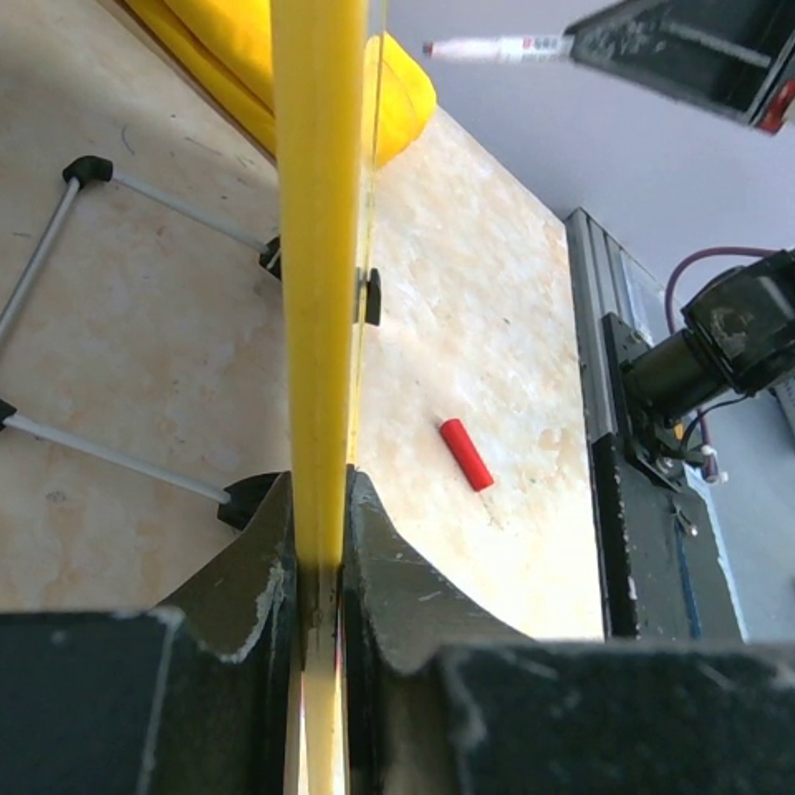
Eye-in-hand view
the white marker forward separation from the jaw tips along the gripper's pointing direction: 23 cm
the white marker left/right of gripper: Right
